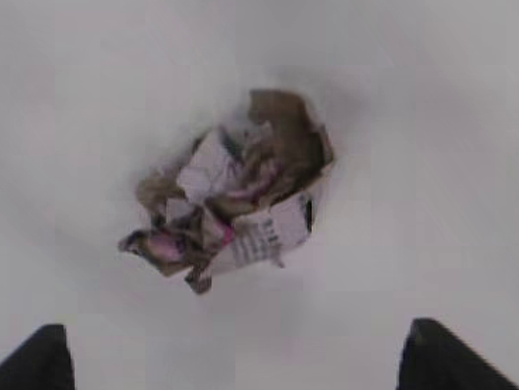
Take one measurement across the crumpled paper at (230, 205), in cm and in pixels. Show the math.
Real span ~ 5.3 cm
Edges: (155, 267), (324, 129)
Span in the image = sqrt((324 - 155)**2 + (267 - 129)**2) = 218 px
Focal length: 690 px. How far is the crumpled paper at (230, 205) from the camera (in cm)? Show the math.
Depth = focal length * real span / span in the image = 690 * 5.3 / 218 = 16.8 cm
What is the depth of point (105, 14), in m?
0.164
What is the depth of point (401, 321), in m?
0.193
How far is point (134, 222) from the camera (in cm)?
18.3
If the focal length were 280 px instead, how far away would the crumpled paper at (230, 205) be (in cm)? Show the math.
Depth = focal length * real span / span in the image = 280 * 5.3 / 218 = 6.8 cm
